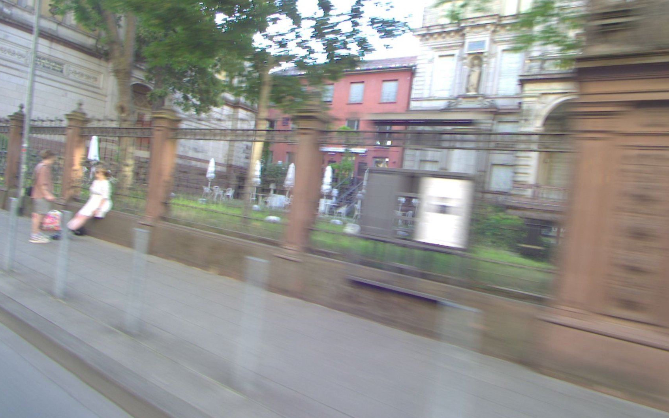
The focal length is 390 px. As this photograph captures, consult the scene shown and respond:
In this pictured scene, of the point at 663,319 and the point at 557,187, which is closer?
the point at 663,319

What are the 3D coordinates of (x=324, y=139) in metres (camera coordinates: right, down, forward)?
(-0.14, -0.92, 5.41)

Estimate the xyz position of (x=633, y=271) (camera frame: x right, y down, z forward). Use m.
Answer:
(2.65, 0.53, 3.34)

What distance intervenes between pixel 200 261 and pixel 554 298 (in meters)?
5.08

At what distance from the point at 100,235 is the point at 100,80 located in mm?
20700

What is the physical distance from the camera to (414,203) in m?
4.85

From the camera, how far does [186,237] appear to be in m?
6.68

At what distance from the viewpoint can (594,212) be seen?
3459 mm

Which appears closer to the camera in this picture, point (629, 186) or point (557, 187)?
point (629, 186)

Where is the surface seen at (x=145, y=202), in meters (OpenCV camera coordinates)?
(-3.56, -0.11, 7.51)

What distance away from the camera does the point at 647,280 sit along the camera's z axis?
329 cm

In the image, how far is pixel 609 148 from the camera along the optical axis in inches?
136

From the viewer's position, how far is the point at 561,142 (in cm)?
379

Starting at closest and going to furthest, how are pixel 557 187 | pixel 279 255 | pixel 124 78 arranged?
pixel 279 255 → pixel 124 78 → pixel 557 187

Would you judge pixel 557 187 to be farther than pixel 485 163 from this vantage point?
Yes

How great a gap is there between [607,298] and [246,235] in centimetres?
519

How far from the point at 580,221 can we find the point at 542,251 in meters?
0.43

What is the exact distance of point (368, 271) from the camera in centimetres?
473

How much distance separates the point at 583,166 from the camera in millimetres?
3539

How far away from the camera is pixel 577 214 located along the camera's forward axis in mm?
3534

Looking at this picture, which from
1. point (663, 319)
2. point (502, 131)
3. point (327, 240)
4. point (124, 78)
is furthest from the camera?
point (124, 78)

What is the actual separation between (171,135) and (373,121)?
14.0ft

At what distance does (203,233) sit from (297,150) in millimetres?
2260
